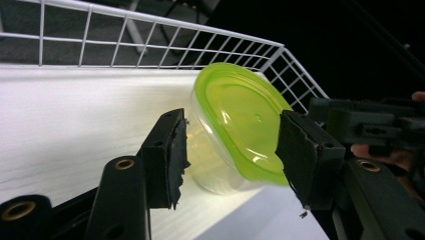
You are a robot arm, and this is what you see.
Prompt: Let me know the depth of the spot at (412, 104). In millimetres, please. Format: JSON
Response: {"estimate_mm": 191}

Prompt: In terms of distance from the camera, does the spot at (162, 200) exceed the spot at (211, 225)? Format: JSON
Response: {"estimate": false}

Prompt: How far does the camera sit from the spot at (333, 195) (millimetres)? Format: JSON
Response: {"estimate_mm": 75}

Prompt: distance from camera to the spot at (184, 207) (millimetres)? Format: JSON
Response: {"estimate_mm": 356}

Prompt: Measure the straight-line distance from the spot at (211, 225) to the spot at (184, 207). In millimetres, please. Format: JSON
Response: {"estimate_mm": 60}

